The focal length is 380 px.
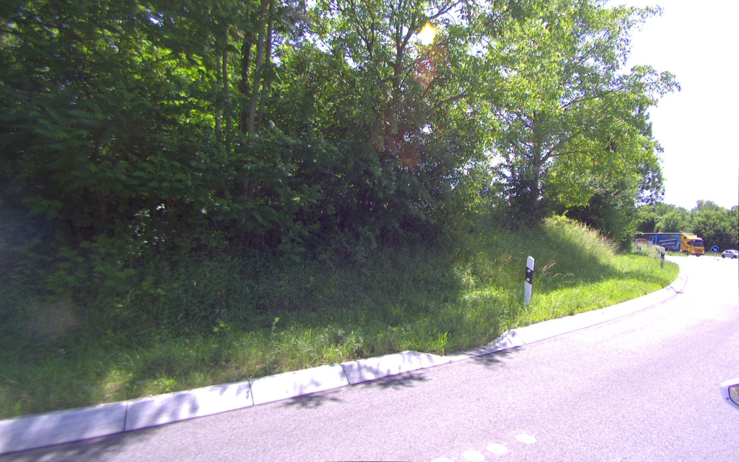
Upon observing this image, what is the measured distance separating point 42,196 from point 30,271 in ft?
4.12

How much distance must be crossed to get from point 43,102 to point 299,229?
4404mm

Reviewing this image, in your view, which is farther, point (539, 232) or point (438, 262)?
point (539, 232)

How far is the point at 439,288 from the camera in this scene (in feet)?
30.1

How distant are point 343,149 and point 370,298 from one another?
320 cm

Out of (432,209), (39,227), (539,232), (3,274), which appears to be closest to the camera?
(3,274)

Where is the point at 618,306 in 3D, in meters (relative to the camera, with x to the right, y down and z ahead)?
(5.30, 1.51, 8.15)

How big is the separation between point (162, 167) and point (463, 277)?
7168 mm

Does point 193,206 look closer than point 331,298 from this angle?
Yes

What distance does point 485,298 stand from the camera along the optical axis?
26.9 feet

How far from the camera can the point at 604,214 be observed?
95.0 feet

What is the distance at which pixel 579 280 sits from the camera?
10680 millimetres

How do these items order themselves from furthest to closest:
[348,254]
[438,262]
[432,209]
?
1. [432,209]
2. [438,262]
3. [348,254]

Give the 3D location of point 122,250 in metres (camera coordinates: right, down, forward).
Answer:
(-4.37, 0.28, 6.64)

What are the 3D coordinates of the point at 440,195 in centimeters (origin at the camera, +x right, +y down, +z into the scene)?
(186, -100, 1028)

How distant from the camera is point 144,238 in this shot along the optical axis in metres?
7.42

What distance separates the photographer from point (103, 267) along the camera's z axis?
6.07 m

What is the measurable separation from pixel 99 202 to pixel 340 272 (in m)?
4.60

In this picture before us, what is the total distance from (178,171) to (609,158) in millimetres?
21368

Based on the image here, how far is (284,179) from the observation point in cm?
706

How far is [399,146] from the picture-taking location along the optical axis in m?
9.07

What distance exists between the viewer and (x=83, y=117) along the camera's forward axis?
555 centimetres

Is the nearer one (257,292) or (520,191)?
(257,292)
